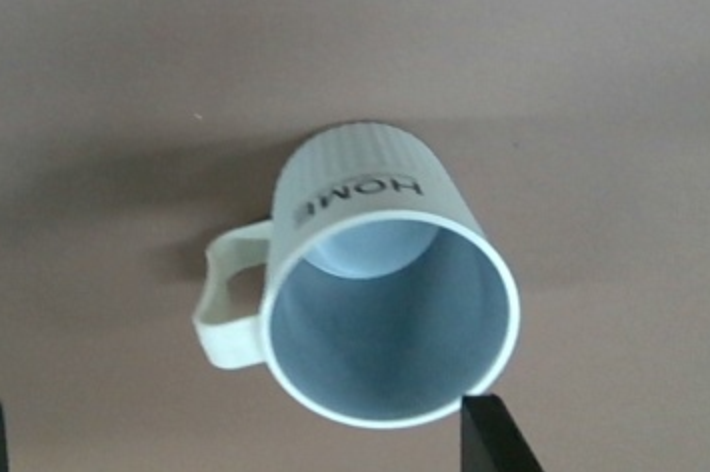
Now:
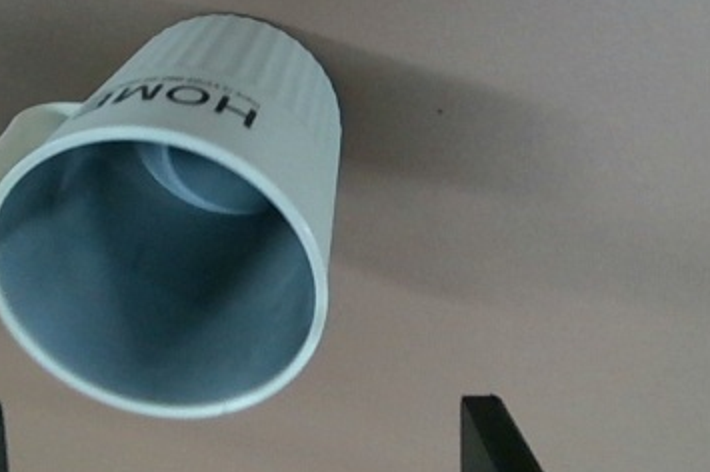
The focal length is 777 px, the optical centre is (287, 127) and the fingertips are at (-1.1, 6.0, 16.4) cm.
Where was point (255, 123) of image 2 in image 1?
[421, 190]
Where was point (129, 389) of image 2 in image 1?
[388, 414]
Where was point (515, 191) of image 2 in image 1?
[597, 187]
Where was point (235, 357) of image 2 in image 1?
[451, 365]
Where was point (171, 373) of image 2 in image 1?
[410, 393]
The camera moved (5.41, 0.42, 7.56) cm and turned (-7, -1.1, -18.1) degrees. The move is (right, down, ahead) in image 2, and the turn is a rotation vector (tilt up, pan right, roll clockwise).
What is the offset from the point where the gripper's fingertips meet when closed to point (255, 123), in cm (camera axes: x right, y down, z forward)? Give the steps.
Match in image 1: (421, 190)
Lens distortion: small
Without the rotation = (421, 190) rotated by (7, 1.1, 18.1) degrees = (424, 137)
Disparity in x = 424 - 255 = 169 px
Pixels from centre = 424 - 287 = 137 px
Depth = (focal length · move right - pixels from centre · move ahead) / disparity = (777 · 5.41 - 137 · 7.56) / 169 = (4203.57 - 1035.72) / 169 = 3167.85 / 169 = 18.7 cm
Right of the camera = (x - centre x) · depth / focal length = (255 - 287) · 18.7 / 777 = -0.8 cm
Down from the camera = (y - centre y) · depth / focal length = (123 - 127) · 18.7 / 777 = -0.1 cm
From the fingertips = (right, down, depth) - fingertips = (-0.8, -0.1, 18.7) - (-1.1, 6.0, 16.4) = (0.3, -6.1, 2.3) cm
Between the fingers? no
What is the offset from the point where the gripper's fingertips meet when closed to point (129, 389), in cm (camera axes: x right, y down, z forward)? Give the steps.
Match in image 1: (388, 414)
Lens distortion: small
Without the rotation = (388, 414) rotated by (7, 1.1, 18.1) degrees = (323, 331)
Disparity in x = 323 - 129 = 194 px
Pixels from centre = 323 - 287 = 36 px
Depth = (focal length · move right - pixels from centre · move ahead) / disparity = (777 · 5.41 - 36 · 7.56) / 194 = (4203.57 - 272.16) / 194 = 3931.41 / 194 = 20.3 cm
Right of the camera = (x - centre x) · depth / focal length = (129 - 287) · 20.3 / 777 = -4.1 cm
Down from the camera = (y - centre y) · depth / focal length = (389 - 127) · 20.3 / 777 = 6.8 cm
From the fingertips = (right, down, depth) - fingertips = (-4.1, 6.8, 20.3) - (-1.1, 6.0, 16.4) = (-3.0, 0.8, 3.9) cm
Between the fingers? no
